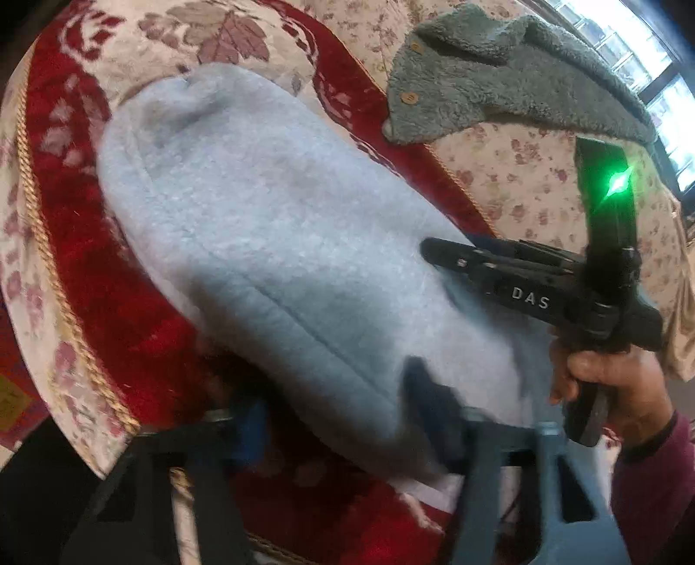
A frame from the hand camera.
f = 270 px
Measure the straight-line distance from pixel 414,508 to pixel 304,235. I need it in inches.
Estimated: 6.8 in.

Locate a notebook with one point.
I'd need a view that shows the notebook, and this one doesn't.

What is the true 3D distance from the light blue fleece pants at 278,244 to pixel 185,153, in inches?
Roughly 2.8 in.

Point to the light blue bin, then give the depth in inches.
The camera can't see the light blue bin from here.

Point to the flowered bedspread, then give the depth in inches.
543,174, 14.2 in

